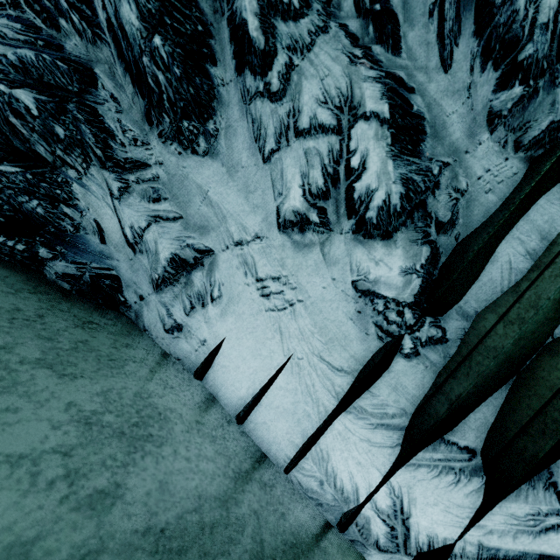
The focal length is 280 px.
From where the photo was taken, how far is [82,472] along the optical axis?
0.52 meters

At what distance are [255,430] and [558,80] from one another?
130 centimetres

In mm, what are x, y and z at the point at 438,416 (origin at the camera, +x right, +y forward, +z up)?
(442, 779, -381)

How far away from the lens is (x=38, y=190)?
846 millimetres

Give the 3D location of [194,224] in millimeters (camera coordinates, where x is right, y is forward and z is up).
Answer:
(-278, 912, 181)

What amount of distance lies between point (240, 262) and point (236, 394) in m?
0.45

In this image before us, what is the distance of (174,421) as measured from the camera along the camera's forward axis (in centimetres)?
77

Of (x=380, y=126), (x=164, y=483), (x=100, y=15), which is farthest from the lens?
(x=100, y=15)

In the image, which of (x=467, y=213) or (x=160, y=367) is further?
(x=160, y=367)

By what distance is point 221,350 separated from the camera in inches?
38.3

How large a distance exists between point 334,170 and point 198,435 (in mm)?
834

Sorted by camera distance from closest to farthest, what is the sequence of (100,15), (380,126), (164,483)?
(164,483) → (380,126) → (100,15)

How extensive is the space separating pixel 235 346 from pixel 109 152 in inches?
28.6

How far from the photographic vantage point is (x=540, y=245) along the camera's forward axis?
80 centimetres

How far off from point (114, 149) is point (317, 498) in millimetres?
1235

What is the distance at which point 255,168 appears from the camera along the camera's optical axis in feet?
2.81

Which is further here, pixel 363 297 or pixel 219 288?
pixel 219 288

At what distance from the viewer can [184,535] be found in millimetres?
548

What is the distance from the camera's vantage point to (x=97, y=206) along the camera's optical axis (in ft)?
3.01

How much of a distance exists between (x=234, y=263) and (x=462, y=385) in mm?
752

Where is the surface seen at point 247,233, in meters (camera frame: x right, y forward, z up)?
(-0.10, 0.89, 0.15)

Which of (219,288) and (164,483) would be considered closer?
(164,483)

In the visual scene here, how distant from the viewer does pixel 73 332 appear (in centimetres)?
80
